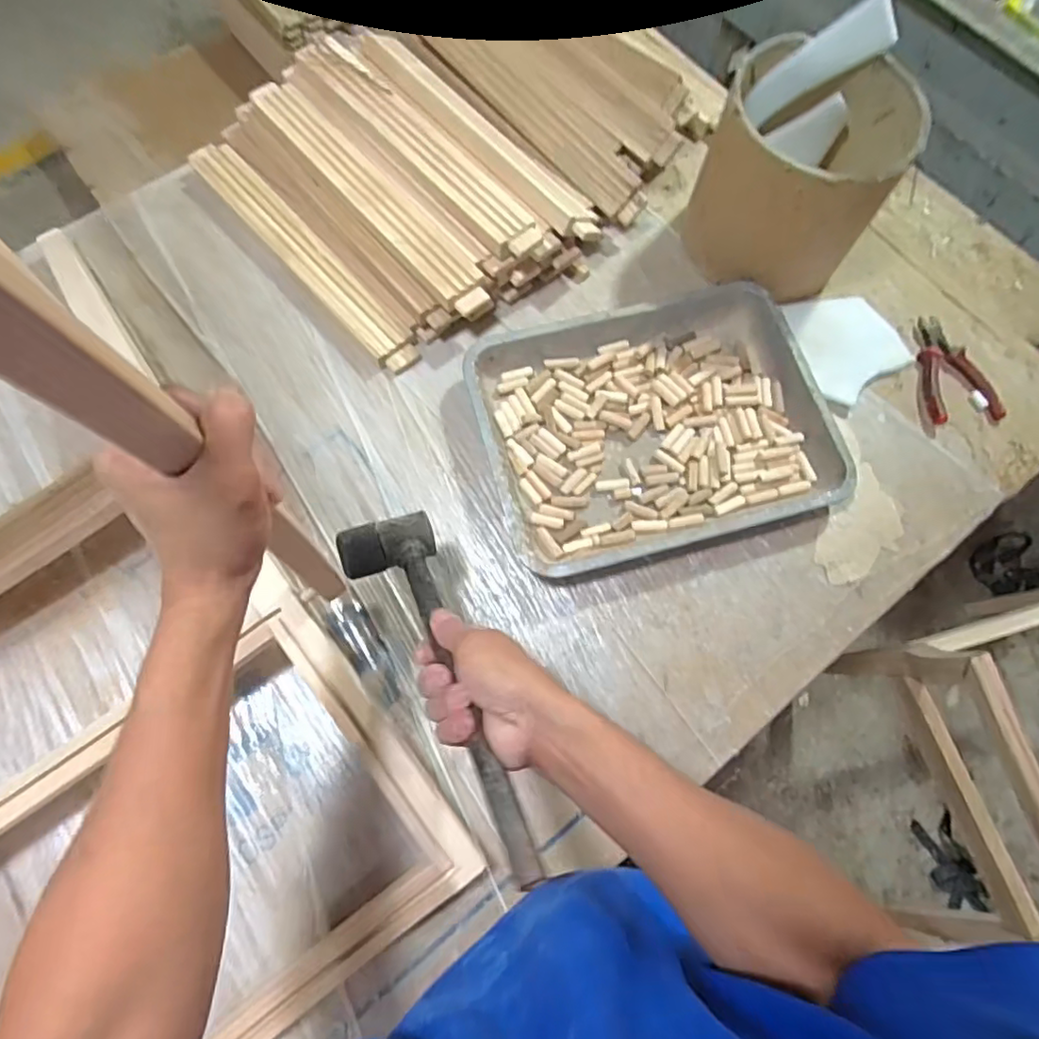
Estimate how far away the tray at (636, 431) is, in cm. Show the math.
Edge pixels: (493, 470), (814, 380)
Actual span across the line of sight ≈ 38.2 cm
Span in pixels = √((814 − 493)² + (470 − 380)²) = 333 px
Focal length ≈ 610 px
Distance from the camera = focal length × actual span ÷ span in pixels = 610 × 38.2 ÷ 333 = 70.0 cm
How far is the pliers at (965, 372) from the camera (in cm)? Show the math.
Edge pixels: (934, 319), (934, 428)
Actual span across the line of sight ≈ 13.5 cm
Span in pixels = 428 − 319 = 109 px
Distance from the camera = focal length × actual span ÷ span in pixels = 610 × 13.5 ÷ 109 = 75.6 cm
